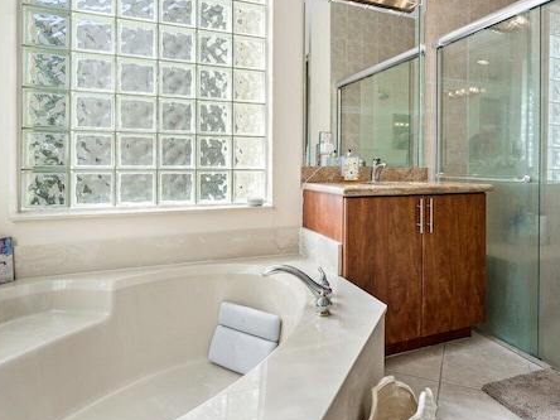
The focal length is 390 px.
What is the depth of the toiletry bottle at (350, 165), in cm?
232.8
